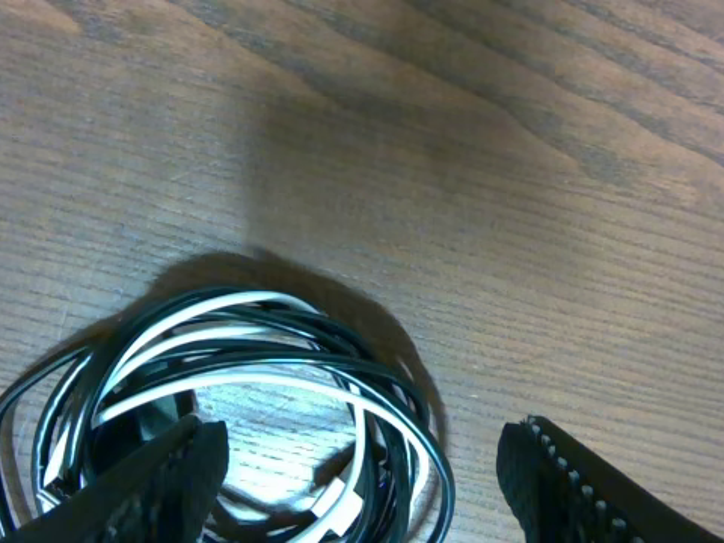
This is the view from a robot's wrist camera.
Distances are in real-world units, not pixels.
Question: How far off is point (282,38) from point (509,365)? Tell me briefly.
Answer: About 129 mm.

Question: distance camera point (509,365)
Tell me briefly.
Answer: It's about 170 mm away.

Question: Give me the depth of point (42,49). Tell me briefly.
Answer: Roughly 141 mm.

Question: Is point (11,163) less than 60 mm out from the lens?
Answer: no

Question: Say whether point (91,233) is located less than 300 mm from the camera that shot this.
Answer: yes

Question: From the camera's viewpoint, is point (631,421) closer in than point (281,136)?
Answer: no

Question: Estimate the distance between the camera and point (282,38). Tell me briefly.
Answer: Its depth is about 147 mm.

